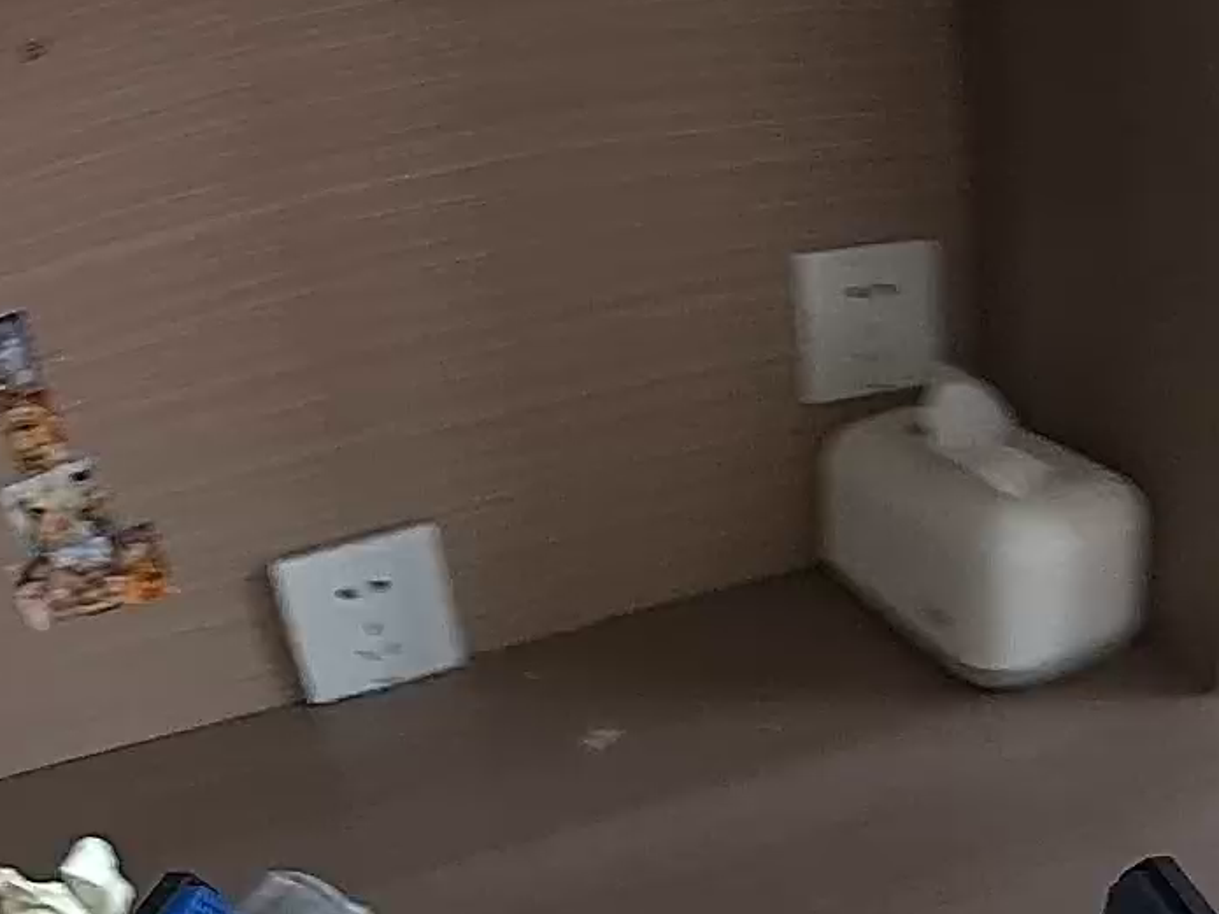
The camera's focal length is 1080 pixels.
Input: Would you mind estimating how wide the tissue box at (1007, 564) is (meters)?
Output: about 0.112 meters
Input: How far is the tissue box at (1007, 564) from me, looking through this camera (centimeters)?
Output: about 46.4 centimeters
